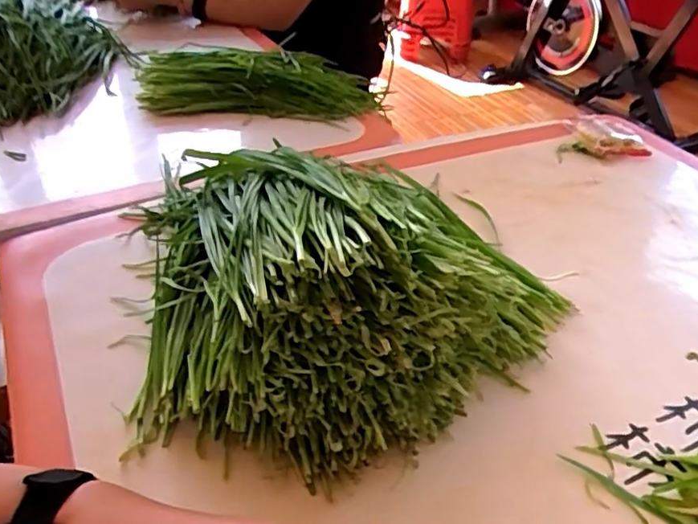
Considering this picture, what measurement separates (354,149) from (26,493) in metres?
0.531

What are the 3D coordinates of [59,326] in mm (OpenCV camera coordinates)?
(-227, 51, 465)

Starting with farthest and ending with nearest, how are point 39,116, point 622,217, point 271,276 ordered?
point 39,116
point 622,217
point 271,276

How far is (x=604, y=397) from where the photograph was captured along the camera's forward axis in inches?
17.29

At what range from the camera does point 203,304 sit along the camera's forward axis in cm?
42.6

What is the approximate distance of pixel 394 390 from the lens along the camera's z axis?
376 mm

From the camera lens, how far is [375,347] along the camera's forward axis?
14.50 inches

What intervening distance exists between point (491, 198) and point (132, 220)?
378mm

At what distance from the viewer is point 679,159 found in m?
0.752

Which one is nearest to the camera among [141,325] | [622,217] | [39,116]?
[141,325]

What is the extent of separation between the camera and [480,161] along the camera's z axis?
706mm

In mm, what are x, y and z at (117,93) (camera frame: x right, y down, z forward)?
(-314, -229, 807)

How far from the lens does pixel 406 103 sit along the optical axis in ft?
7.731

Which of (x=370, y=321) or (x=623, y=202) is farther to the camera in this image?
(x=623, y=202)

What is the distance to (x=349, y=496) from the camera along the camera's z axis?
0.373m

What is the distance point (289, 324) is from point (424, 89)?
235.5 centimetres

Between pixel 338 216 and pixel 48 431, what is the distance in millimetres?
253

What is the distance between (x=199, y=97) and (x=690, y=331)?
612mm

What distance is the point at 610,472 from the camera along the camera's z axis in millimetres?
390

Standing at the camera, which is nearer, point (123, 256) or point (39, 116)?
point (123, 256)

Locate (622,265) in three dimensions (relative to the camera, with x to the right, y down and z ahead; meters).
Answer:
(0.259, 0.003, 0.566)

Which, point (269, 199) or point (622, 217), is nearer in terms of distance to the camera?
point (269, 199)

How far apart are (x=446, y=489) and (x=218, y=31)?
3.031 ft
